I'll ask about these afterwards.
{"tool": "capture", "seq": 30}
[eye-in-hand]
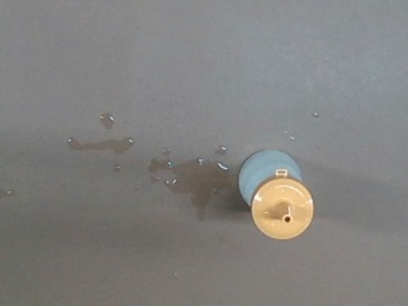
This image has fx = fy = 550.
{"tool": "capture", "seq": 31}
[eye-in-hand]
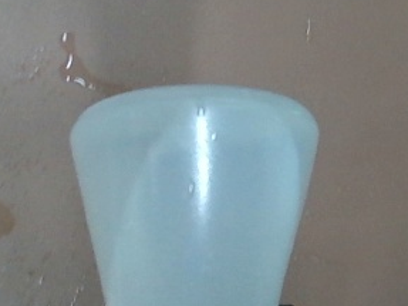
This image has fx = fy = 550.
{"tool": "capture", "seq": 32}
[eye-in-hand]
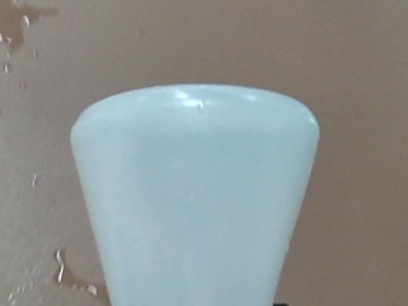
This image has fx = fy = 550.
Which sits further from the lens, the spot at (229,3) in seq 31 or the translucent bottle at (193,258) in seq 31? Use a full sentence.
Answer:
Out of the translucent bottle at (193,258) in seq 31 and the spot at (229,3) in seq 31, the one further from the camera is the spot at (229,3) in seq 31.
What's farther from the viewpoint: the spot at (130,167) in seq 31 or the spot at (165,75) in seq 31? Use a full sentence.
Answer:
Between the spot at (130,167) in seq 31 and the spot at (165,75) in seq 31, the greater distance from the camera belongs to the spot at (165,75) in seq 31.
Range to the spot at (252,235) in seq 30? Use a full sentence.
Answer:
The distance from the camera to the spot at (252,235) in seq 30 is 0.634 m.
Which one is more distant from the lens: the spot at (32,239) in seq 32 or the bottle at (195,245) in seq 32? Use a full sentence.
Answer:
Ranking the spot at (32,239) in seq 32 and the bottle at (195,245) in seq 32 by depth, the farther comes out as the spot at (32,239) in seq 32.
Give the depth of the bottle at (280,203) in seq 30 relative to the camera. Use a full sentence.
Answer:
The depth at the bottle at (280,203) in seq 30 is 0.465 m.
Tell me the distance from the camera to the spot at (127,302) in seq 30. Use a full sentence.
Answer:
The spot at (127,302) in seq 30 sits 0.648 m from the camera.
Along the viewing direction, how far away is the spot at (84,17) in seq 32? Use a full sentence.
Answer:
The spot at (84,17) in seq 32 is at a depth of 0.479 m.
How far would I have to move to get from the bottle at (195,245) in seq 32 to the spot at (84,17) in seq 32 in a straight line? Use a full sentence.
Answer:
Between the bottle at (195,245) in seq 32 and the spot at (84,17) in seq 32, the distance is 0.394 m.
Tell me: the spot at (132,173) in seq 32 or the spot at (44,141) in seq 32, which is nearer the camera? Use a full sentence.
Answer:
The spot at (132,173) in seq 32 and the spot at (44,141) in seq 32 differ in depth, and the closer of them is the spot at (132,173) in seq 32.
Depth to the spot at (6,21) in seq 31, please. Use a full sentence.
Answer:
The z-distance from the camera to the spot at (6,21) in seq 31 is 0.266 m.
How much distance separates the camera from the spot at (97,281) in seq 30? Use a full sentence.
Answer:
The depth of the spot at (97,281) in seq 30 is 0.647 m.
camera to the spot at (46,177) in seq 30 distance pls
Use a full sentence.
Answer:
Judging by eye, the spot at (46,177) in seq 30 is 0.637 m from the camera.
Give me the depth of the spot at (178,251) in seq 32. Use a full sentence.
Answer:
Seen from the camera, the spot at (178,251) in seq 32 lies at a depth of 0.123 m.
